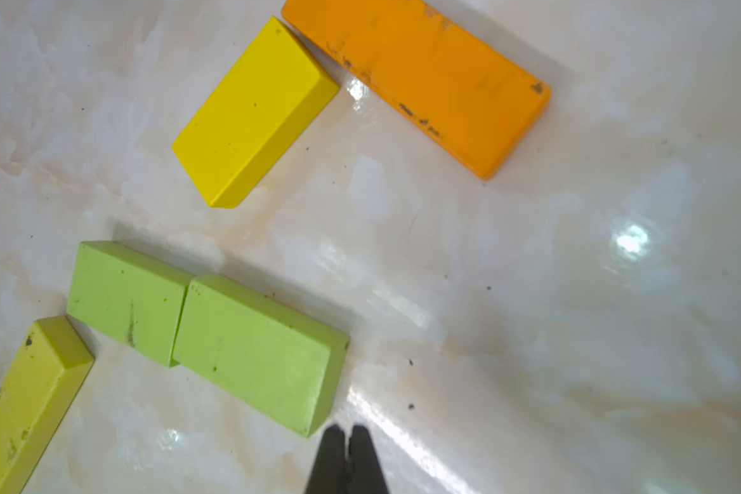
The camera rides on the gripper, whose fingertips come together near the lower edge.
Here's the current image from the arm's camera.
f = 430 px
Operator: State whether the orange block located at (465, 95) appears left or right of the gripper.
(1) left
(2) right
Robot: 2
Operator: How far ahead along the tool axis is the orange block located at (465, 95) from the TCP?
(1) 9.4 cm
(2) 3.8 cm
(3) 14.7 cm
(4) 6.0 cm
Robot: 4
Operator: Calculate the gripper-frame translation, excluding approach, that aligns the gripper with the short yellow block located at (275, 90).
(1) right by 2.8 cm, up by 5.9 cm
(2) right by 2.8 cm, down by 5.9 cm
(3) left by 2.8 cm, down by 5.9 cm
(4) left by 2.8 cm, up by 5.9 cm
Robot: 4
